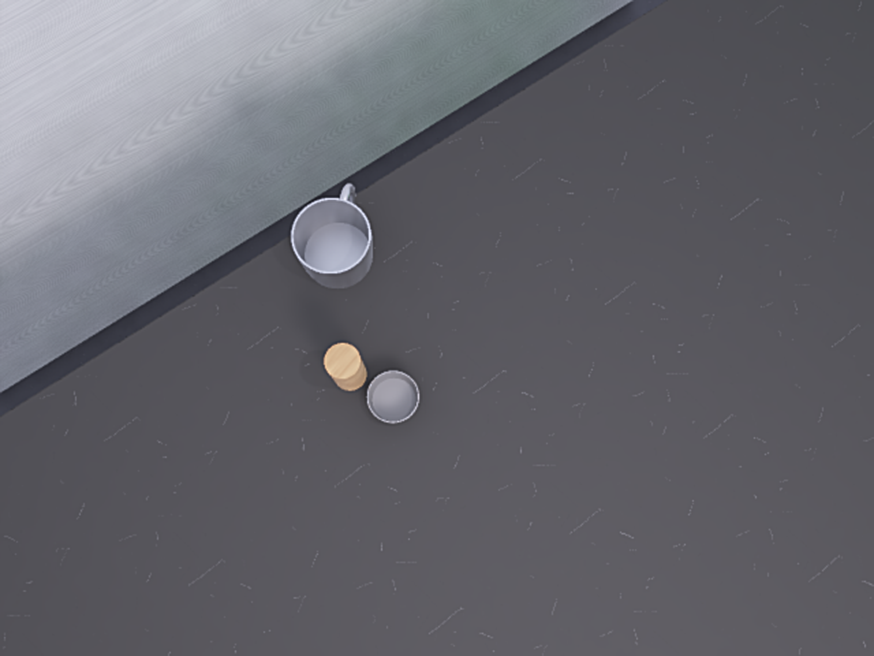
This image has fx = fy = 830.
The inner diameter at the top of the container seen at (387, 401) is 2 inches.
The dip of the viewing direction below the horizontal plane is 78 deg.
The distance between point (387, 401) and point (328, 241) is 8 inches.
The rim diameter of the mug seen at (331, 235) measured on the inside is 3 inches.
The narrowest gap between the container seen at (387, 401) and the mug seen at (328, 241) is 4 inches.
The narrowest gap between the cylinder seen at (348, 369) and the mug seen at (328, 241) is 3 inches.
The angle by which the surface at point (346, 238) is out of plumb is 90 deg.
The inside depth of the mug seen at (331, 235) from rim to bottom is 3 inches.
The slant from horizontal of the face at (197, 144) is 90 deg.
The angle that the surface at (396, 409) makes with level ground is 0 deg.
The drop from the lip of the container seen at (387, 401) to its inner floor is 1 inch.
